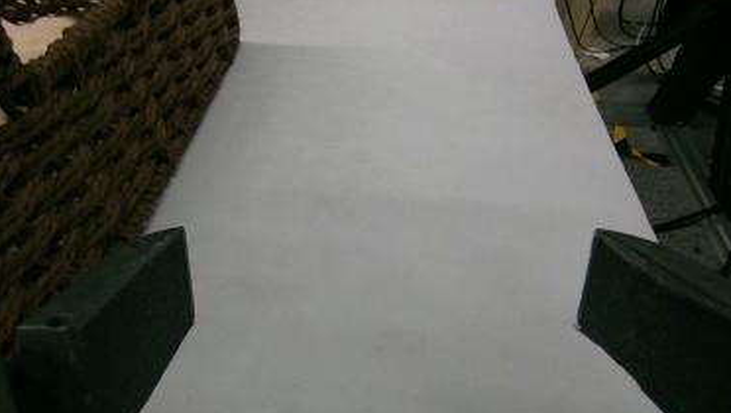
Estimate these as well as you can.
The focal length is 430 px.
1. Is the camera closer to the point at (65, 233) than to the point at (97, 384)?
Nope
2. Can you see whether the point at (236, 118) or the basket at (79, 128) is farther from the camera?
The point at (236, 118)
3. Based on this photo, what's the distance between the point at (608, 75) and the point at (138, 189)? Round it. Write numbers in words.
Forty-seven inches
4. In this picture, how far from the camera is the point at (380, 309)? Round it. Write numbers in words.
Seven inches
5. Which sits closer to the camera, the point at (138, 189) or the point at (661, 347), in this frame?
The point at (661, 347)
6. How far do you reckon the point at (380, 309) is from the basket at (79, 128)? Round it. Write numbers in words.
Five inches
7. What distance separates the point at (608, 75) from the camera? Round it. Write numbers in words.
Forty-three inches
